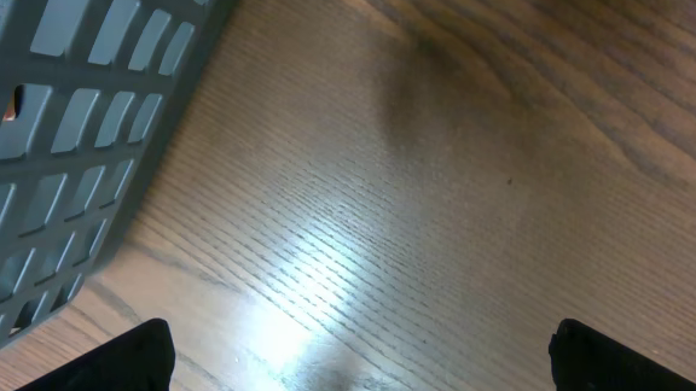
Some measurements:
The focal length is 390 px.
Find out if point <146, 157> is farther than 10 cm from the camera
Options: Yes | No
Yes
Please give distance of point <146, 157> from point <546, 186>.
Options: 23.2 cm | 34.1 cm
23.2 cm
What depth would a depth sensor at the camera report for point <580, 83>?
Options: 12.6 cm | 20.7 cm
20.7 cm
